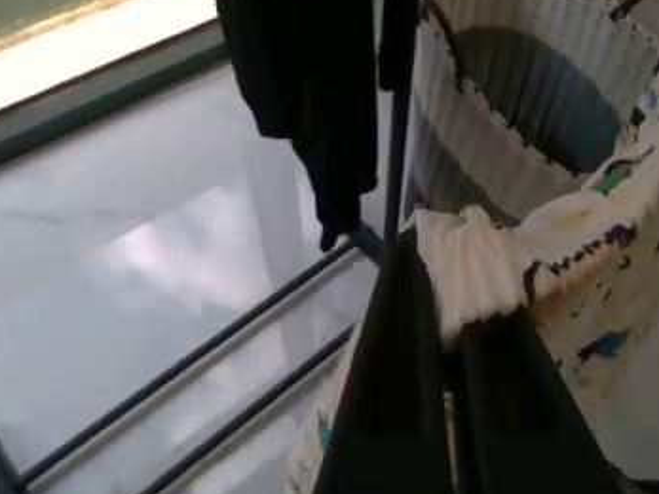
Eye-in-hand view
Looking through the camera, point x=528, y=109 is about 47.7 in away.
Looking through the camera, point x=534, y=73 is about 45.5 in away.
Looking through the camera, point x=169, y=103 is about 55.2 in away.
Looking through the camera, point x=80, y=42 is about 52.4 in away.
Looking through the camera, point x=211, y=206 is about 49.0 in away.
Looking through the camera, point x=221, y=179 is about 50.5 in away.
